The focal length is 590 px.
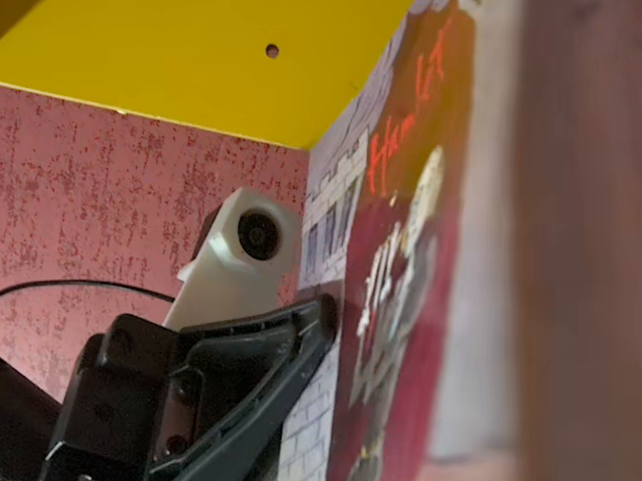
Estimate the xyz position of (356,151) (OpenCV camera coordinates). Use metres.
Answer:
(0.010, -0.023, 0.172)

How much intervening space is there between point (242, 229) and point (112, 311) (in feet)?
1.211

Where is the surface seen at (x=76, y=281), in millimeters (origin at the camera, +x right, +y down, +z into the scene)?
(-237, 39, 571)

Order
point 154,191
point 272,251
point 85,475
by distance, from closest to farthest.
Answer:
point 85,475 → point 272,251 → point 154,191

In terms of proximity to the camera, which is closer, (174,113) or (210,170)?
(174,113)

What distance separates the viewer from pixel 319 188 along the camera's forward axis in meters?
0.204

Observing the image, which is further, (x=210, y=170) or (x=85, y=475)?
(x=210, y=170)

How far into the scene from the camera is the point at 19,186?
566mm

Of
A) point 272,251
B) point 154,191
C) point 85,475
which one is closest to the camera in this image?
point 85,475

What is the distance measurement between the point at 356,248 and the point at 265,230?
0.115 metres

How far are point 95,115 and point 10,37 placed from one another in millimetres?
321

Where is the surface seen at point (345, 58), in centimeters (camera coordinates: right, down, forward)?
(1.1, -7.5, 26.9)

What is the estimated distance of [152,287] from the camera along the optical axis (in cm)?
57.8

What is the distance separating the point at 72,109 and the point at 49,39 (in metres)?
0.330

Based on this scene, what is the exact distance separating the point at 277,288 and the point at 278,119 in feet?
0.234

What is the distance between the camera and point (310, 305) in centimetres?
16.4

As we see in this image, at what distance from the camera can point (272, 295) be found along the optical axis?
25.6cm

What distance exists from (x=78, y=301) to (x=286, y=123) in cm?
39.0

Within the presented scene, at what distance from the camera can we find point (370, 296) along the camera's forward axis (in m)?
0.136

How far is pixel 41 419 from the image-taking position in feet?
0.816

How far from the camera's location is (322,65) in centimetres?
26.9

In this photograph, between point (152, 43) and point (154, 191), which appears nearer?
point (152, 43)

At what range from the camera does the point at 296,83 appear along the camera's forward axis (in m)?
0.269
